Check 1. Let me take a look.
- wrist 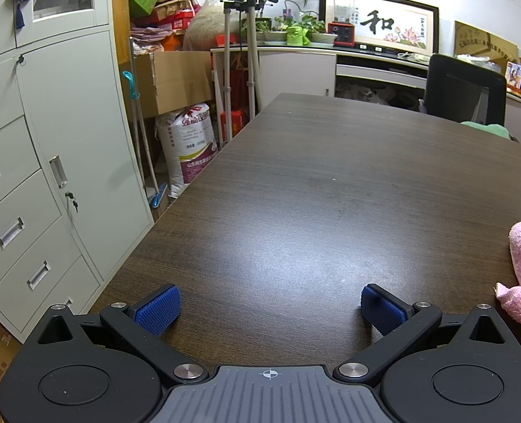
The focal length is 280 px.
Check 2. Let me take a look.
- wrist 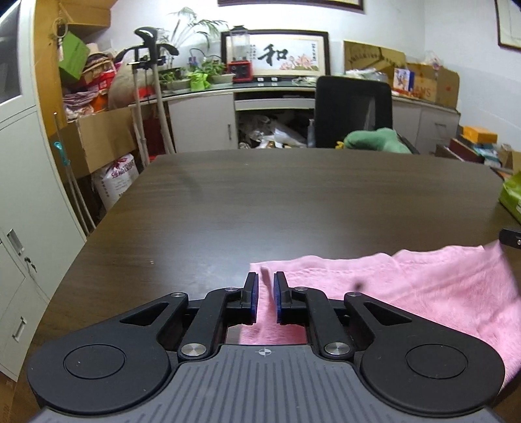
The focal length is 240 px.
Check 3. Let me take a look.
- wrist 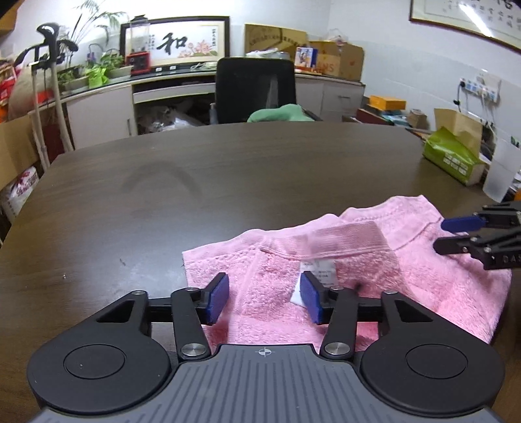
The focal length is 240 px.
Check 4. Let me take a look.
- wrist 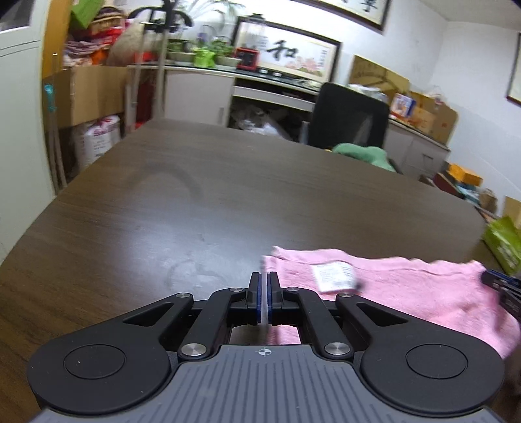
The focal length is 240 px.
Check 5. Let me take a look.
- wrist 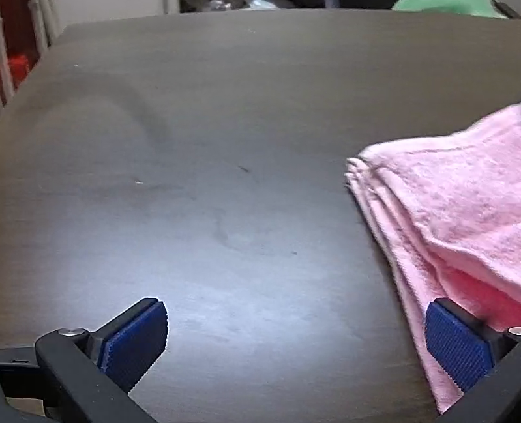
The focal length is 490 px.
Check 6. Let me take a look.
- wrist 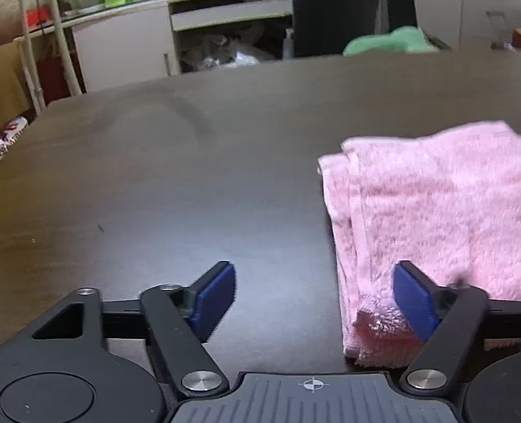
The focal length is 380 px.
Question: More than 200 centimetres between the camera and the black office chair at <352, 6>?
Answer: No

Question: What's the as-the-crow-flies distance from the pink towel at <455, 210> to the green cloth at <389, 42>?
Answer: 115.6 centimetres

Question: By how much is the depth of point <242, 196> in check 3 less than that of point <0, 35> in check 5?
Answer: 98.4 centimetres

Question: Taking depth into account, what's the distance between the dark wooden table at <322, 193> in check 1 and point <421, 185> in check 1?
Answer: 11.8 centimetres

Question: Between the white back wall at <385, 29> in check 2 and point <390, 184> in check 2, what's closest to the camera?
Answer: Point <390, 184> in check 2

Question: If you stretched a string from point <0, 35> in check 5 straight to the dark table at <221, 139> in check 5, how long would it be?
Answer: 130.9 centimetres

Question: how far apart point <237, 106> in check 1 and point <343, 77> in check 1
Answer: 67.5 centimetres

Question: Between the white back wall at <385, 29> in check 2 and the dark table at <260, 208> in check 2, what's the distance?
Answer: 225.7 centimetres

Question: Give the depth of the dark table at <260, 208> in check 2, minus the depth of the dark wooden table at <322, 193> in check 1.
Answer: 10.0 centimetres

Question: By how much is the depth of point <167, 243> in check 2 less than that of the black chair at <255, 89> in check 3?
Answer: 93.8 centimetres

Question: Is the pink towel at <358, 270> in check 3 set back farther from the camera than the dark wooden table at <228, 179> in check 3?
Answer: No

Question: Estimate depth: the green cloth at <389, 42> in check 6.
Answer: 115.2 centimetres

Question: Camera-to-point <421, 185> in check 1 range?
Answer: 26.2 centimetres

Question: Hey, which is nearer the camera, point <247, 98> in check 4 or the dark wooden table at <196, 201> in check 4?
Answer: The dark wooden table at <196, 201> in check 4

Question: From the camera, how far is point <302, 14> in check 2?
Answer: 144.4 centimetres

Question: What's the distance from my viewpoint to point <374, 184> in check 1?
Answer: 26.2 centimetres

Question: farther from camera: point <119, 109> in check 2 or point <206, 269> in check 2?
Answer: Point <119, 109> in check 2

